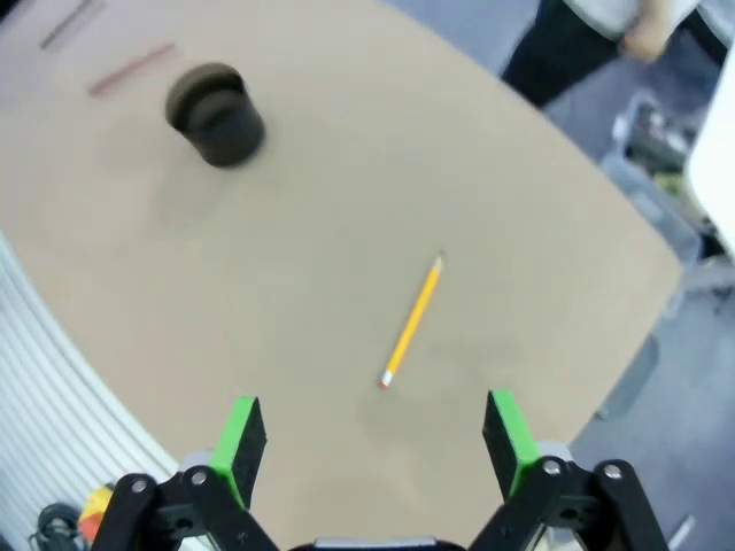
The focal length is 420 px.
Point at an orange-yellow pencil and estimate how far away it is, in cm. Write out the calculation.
Location: (411, 323)
Edges: (383, 387), (441, 259)
Apparent size = sqrt((441 - 383)^2 + (387 - 259)^2) = 141 px
Real size ≈ 14.9 cm
Depth = focal length * real size / apparent size = 420 * 14.9 / 141 = 44.4 cm
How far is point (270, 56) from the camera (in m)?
0.460
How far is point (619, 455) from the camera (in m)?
1.330
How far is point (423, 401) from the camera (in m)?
0.430
